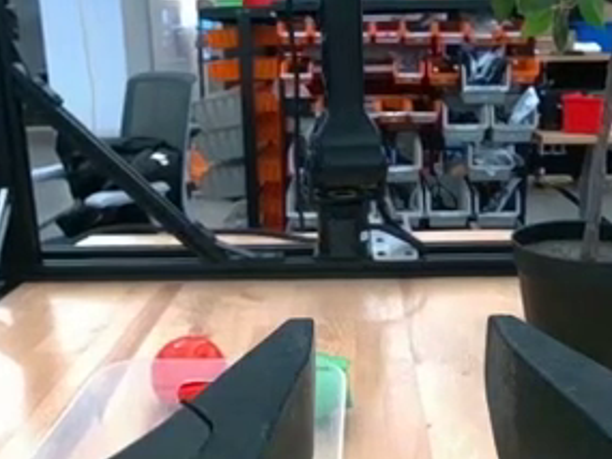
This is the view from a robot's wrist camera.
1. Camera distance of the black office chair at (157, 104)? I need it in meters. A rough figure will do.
2.38
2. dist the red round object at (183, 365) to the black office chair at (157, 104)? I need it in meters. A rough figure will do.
2.02
